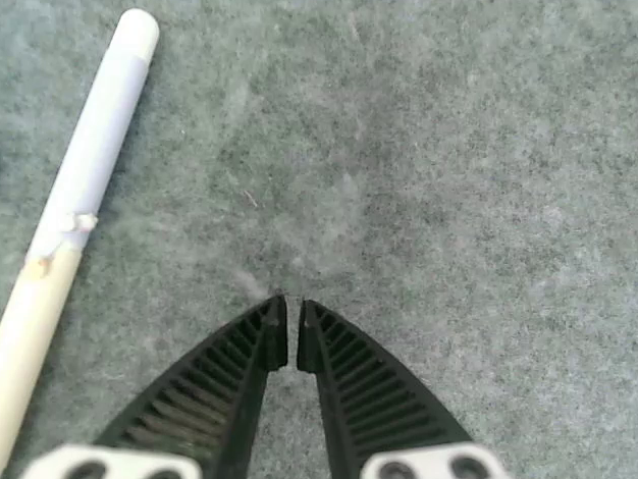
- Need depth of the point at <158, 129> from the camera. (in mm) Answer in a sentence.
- The range from the camera to the point at <158, 129> is 141 millimetres.
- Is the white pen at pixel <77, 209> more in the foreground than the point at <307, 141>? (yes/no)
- Yes.
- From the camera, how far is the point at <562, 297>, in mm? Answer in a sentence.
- In this image, the depth of the point at <562, 297> is roughly 174 millimetres.
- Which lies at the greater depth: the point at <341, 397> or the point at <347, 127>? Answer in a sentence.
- As for the point at <341, 397> and the point at <347, 127>, the farther away is the point at <347, 127>.
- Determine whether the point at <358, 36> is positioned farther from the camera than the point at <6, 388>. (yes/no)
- Yes.
